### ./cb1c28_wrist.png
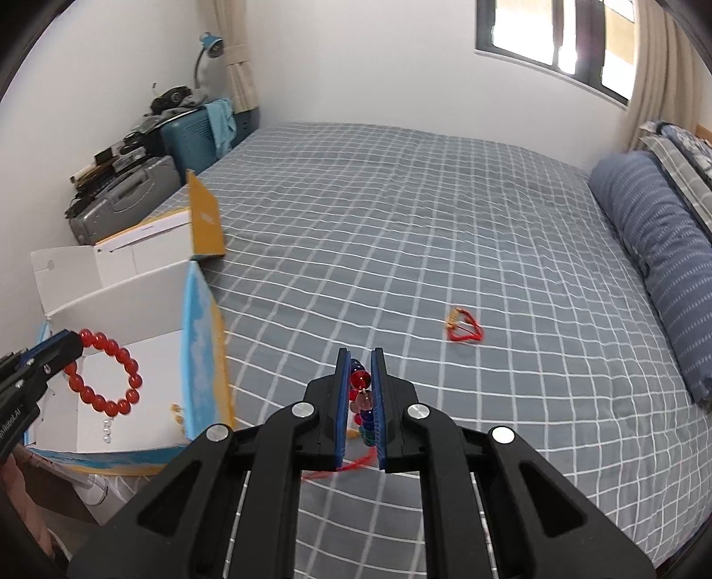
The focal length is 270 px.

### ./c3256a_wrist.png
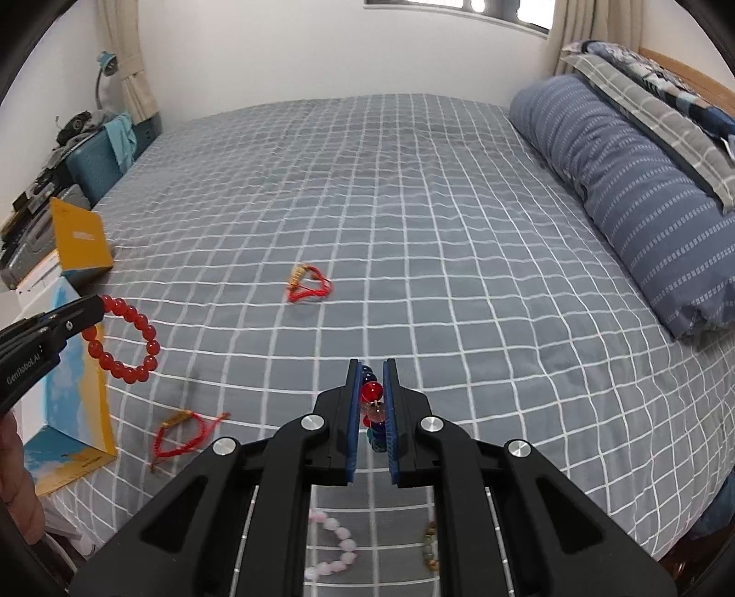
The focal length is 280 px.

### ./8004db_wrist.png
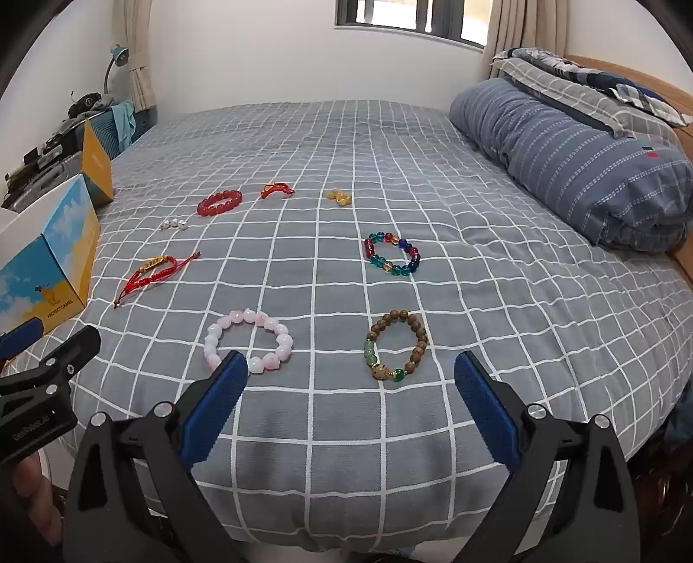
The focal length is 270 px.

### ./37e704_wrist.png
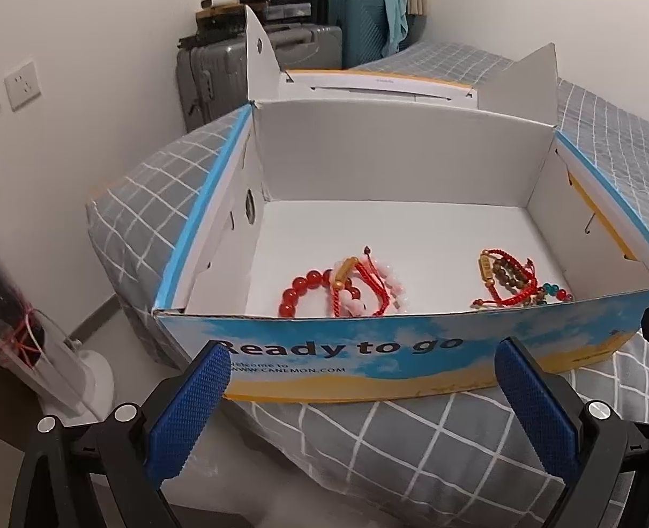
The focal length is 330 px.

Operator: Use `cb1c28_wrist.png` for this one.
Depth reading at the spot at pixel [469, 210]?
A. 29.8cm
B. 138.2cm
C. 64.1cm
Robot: C.
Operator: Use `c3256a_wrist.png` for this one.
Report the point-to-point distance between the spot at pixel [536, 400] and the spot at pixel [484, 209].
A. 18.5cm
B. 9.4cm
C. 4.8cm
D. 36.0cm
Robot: D.
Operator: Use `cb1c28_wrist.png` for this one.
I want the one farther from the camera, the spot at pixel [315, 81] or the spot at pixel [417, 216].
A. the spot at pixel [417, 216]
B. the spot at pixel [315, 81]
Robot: B.
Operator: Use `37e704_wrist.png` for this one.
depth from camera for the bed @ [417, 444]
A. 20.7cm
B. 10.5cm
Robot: A.
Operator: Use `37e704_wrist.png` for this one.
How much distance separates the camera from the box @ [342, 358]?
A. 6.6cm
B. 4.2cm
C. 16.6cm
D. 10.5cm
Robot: C.
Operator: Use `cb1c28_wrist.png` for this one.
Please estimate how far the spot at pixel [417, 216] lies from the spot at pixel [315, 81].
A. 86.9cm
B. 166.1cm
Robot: A.
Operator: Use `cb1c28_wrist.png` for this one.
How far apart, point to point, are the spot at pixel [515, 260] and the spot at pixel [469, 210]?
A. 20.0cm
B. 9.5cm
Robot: A.
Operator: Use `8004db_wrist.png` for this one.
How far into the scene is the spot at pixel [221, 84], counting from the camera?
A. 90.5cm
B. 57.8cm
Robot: A.
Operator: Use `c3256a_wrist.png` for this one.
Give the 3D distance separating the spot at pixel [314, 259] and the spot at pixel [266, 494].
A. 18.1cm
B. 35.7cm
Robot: B.
